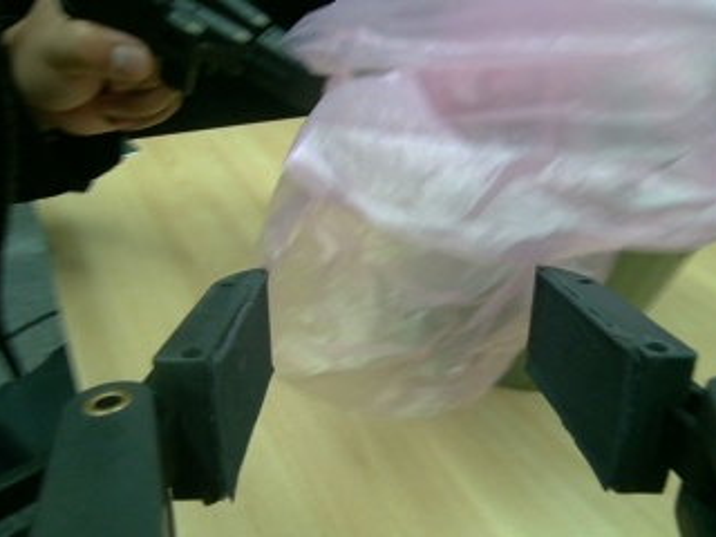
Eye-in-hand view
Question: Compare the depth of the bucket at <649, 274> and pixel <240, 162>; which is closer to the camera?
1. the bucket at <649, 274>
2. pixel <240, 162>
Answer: 1

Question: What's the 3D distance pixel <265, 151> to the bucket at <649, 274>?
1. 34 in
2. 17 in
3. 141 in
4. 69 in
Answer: 2

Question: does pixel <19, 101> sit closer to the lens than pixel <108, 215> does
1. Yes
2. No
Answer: 1

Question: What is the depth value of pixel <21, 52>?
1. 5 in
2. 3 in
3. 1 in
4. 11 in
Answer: 4

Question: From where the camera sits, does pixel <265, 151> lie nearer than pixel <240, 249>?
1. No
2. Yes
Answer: 1

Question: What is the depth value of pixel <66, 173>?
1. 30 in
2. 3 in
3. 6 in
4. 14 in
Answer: 4

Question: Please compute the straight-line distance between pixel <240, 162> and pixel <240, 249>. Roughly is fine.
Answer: 6 in

